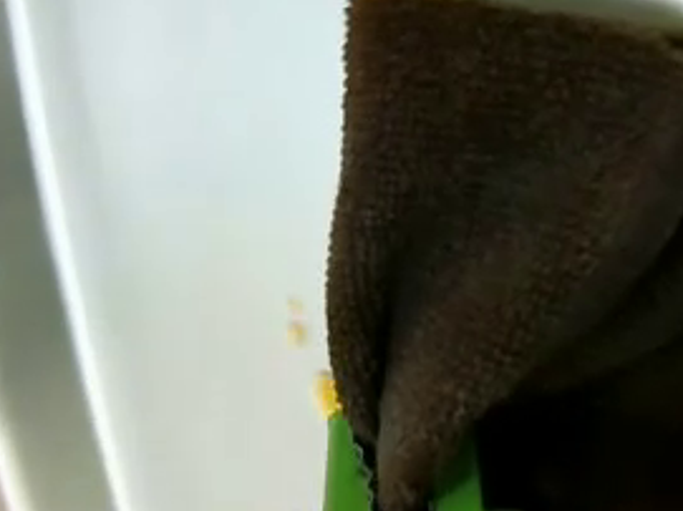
Operator: What is the true 3D distance from pixel (379, 444) to pixel (661, 99) (mm)?
Robot: 61 millimeters
Operator: Guess how far pixel (44, 386) is from the lens. Measure in mm.
Robot: 226 millimeters
Operator: How far does pixel (379, 444) lie from the point of view of this shot (mm)?
Robot: 126 millimeters
Operator: Which sits in front relative to the camera, pixel (243, 444) or pixel (525, 164)?
Robot: pixel (525, 164)
Operator: What's the range from the camera to pixel (565, 388) (mm)?
Robot: 135 millimeters
Operator: Is pixel (248, 237) less than 400 millimeters from the camera? Return a boolean.
Robot: true
Operator: Estimate the camera's range to pixel (661, 99). Measure in mm.
Robot: 115 millimeters
